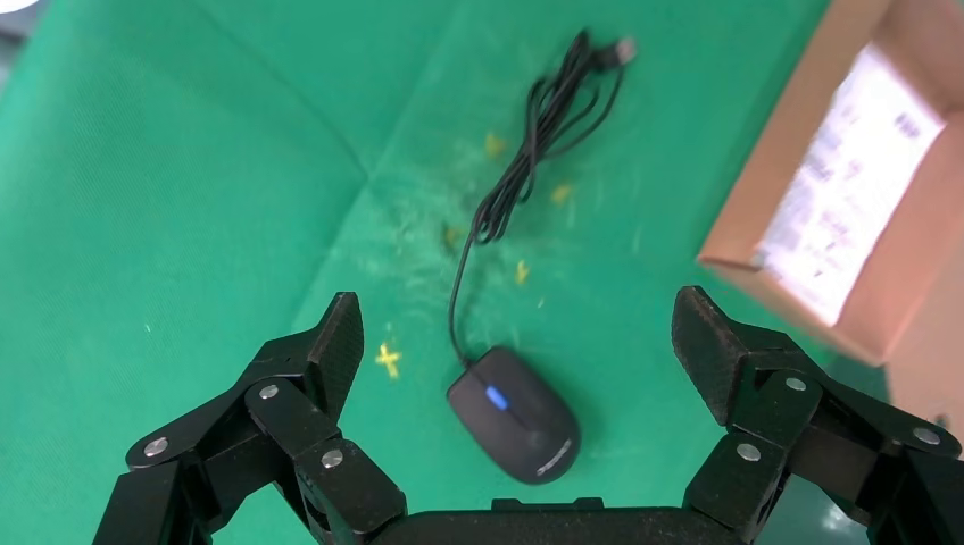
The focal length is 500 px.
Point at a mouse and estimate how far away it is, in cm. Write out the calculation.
Location: (516, 417)
Edge pixels: (467, 368), (567, 469)
Size in pixels = sqrt((567 - 467)^2 + (469 - 368)^2) = 142 px
True size: about 9.4 cm
Depth = focal length * true size / size in pixels = 500 * 9.4 / 142 = 33.1 cm
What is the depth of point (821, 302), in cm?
42.1
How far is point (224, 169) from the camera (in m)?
0.253
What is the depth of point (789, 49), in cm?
35.9
